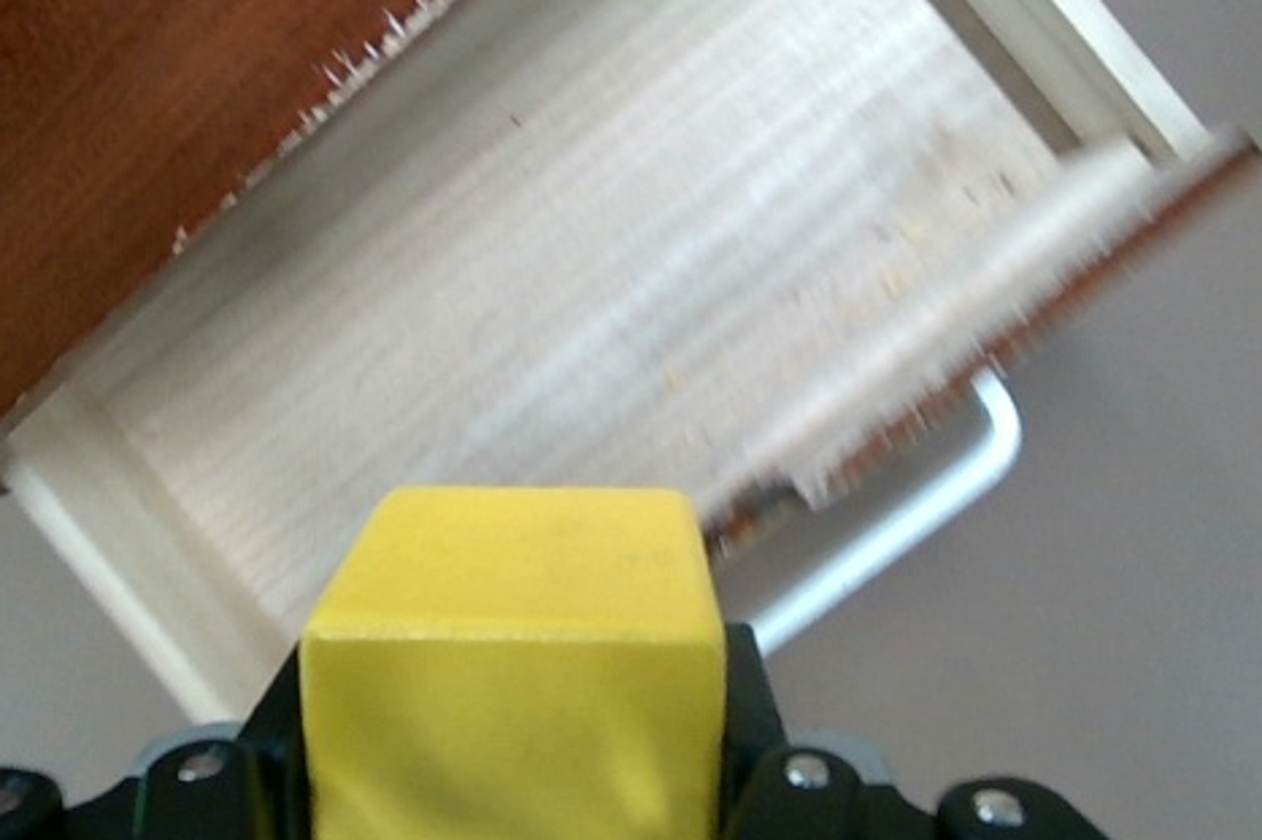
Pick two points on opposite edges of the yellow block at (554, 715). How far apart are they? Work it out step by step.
Actual size: about 4.8 cm
Edge pixels: (306, 715), (722, 715)
Size in pixels = 722 - 306 = 416 px
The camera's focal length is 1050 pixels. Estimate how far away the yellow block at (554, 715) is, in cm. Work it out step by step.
Distance from the camera = focal length * actual size / size in pixels = 1050 * 4.8 / 416 = 12.1 cm
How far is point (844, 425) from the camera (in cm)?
27.5
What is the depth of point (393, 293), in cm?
34.4
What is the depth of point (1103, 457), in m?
0.43
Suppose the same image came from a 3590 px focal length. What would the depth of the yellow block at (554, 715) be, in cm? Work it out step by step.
Distance from the camera = focal length * actual size / size in pixels = 3590 * 4.8 / 416 = 41.4 cm
